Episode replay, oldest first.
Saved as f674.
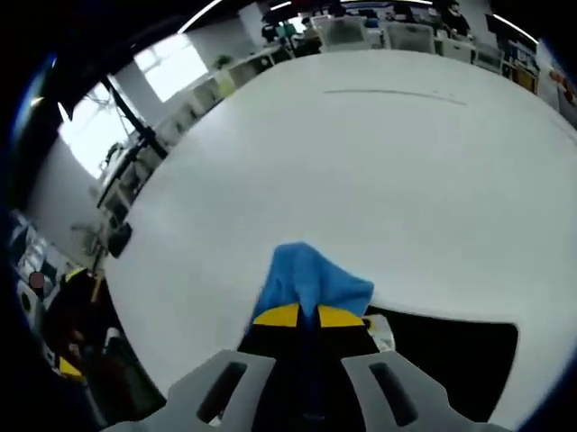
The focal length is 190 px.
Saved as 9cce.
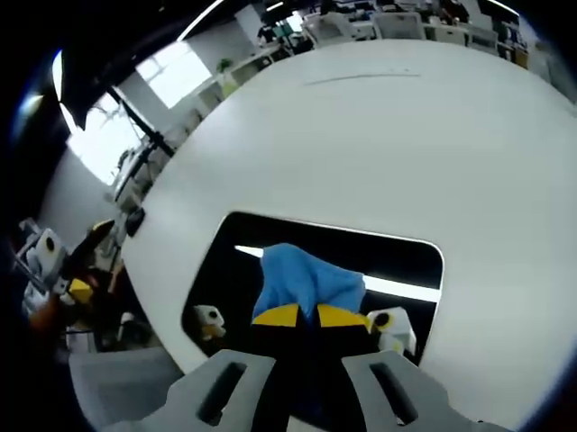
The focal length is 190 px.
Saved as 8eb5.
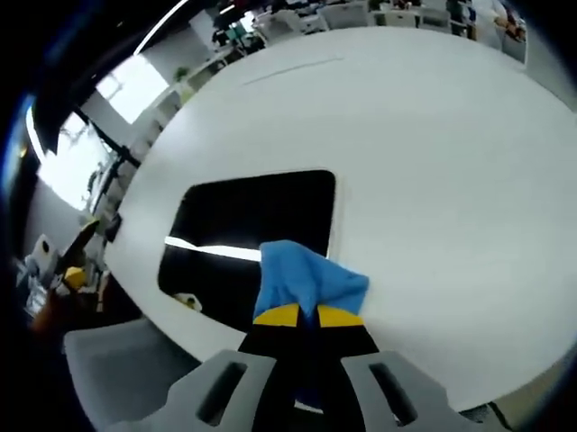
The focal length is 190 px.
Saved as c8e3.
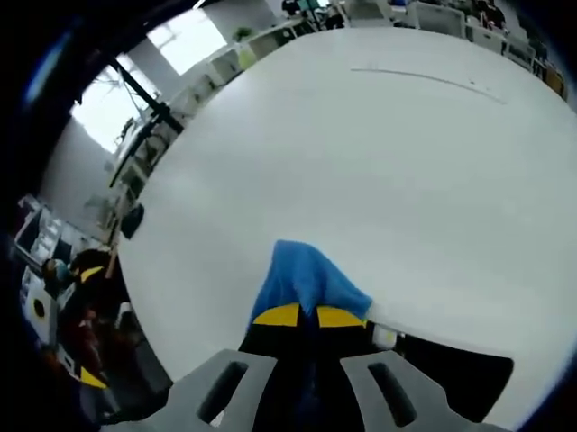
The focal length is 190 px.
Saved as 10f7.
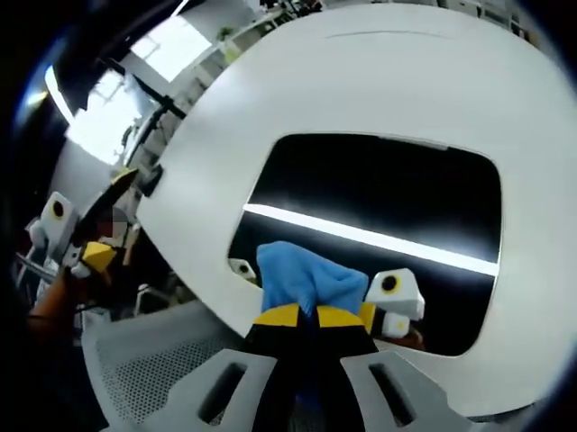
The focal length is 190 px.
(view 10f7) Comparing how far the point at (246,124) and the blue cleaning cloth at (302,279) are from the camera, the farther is the point at (246,124).
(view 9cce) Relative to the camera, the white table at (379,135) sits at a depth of 19.7 cm.
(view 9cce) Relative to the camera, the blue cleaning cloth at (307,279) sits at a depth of 10.8 cm.
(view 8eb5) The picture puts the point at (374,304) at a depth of 11.7 cm.
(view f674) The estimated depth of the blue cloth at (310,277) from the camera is 11.0 cm.
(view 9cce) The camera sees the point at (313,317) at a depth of 9.5 cm.
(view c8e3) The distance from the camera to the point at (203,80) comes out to 320.3 cm.
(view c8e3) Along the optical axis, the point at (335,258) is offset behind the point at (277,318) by 5.8 cm.
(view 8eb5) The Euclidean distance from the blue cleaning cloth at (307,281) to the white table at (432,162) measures 16.0 cm.
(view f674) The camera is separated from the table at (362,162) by 19.7 cm.
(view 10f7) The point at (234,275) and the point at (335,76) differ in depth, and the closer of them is the point at (234,275).
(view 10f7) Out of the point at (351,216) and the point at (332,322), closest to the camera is the point at (332,322).
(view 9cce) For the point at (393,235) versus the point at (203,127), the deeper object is the point at (203,127).
